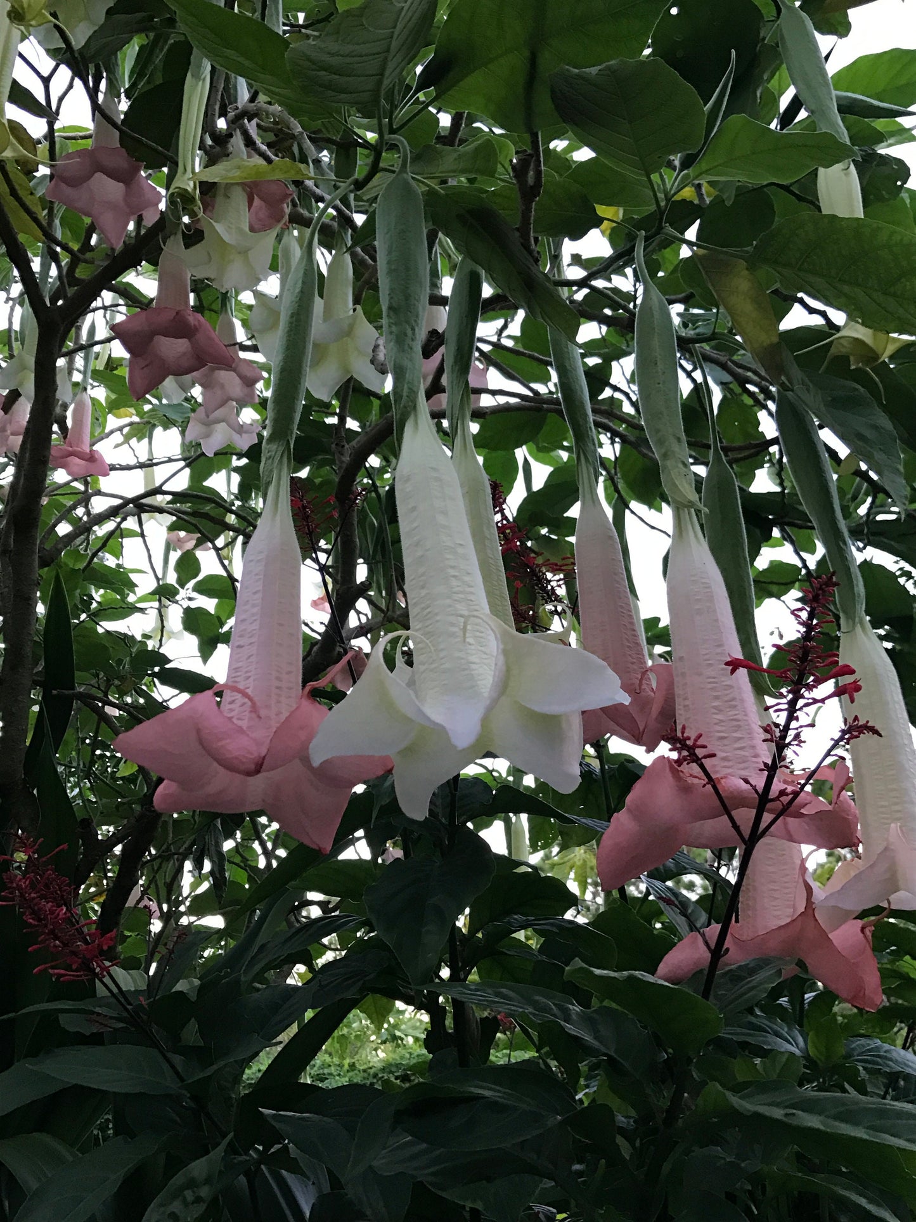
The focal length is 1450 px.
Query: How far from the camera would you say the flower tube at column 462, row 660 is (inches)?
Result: It's 28.8 inches away.
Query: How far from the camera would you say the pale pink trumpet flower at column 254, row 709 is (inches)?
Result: It's 29.6 inches away.
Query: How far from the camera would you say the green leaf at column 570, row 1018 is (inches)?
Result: It's 36.2 inches away.
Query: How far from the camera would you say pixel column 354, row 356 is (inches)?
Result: It's 47.8 inches away.
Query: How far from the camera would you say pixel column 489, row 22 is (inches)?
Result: It's 34.2 inches away.
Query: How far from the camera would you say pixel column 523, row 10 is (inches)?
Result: It's 33.8 inches away.
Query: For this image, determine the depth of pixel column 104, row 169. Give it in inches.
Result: Around 46.6 inches.
